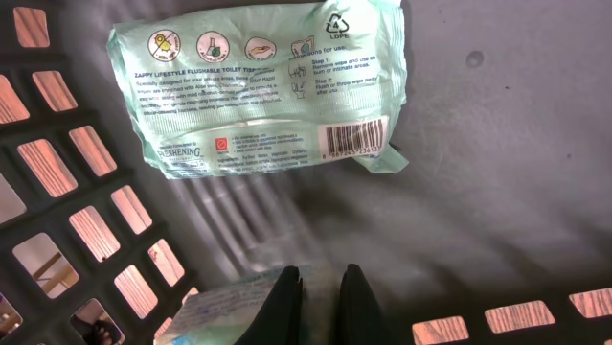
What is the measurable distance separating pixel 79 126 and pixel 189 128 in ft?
0.210

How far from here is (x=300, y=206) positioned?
0.177 metres

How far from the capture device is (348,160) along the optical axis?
161 mm

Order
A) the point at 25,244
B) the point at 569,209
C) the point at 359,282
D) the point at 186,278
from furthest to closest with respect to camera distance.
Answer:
1. the point at 186,278
2. the point at 569,209
3. the point at 25,244
4. the point at 359,282

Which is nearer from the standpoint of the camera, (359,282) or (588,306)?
(359,282)

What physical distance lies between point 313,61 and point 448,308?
14.5 cm

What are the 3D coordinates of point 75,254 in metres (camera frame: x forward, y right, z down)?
(0.135, -0.101, 0.036)

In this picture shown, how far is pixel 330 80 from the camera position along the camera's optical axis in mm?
127

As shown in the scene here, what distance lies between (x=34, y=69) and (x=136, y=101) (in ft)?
0.183

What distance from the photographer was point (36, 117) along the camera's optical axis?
13.8cm

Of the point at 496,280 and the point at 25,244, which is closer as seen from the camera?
the point at 25,244

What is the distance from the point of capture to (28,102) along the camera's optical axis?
0.136 m

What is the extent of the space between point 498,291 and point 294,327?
0.146 meters

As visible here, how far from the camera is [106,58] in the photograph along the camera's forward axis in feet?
0.533

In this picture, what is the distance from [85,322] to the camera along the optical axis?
0.433 ft

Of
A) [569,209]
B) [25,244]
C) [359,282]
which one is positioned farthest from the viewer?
[569,209]

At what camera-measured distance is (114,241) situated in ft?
0.500

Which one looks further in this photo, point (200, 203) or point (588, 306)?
point (200, 203)

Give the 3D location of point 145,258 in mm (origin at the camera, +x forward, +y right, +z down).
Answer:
(164, -85, 46)

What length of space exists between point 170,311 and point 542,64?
215mm

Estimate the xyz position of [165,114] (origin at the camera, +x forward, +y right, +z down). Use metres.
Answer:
(0.134, -0.061, -0.025)

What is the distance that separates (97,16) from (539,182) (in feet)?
0.759

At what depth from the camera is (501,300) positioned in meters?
0.158
